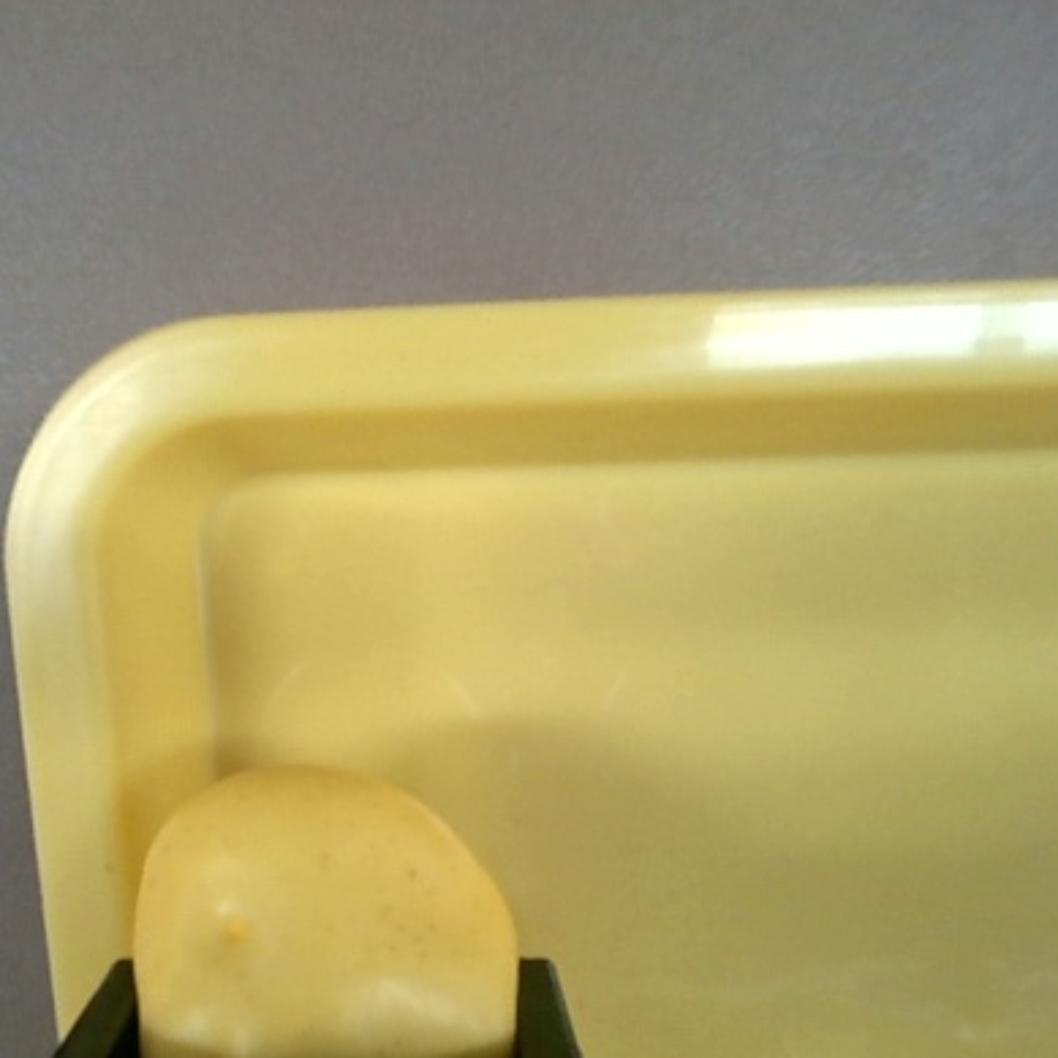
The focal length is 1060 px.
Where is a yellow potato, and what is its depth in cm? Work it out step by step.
Position in the image: (327, 947)
Opposite edges: (142, 1034), (509, 1034)
Span in the image = 509 - 142 = 367 px
Actual span: about 4.7 cm
Depth = focal length * actual span / span in the image = 1060 * 4.7 / 367 = 13.6 cm
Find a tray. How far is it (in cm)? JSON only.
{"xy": [806, 635], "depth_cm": 19.1}
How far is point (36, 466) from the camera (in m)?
0.172
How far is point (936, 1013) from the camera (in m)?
0.203
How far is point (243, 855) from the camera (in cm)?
14.2
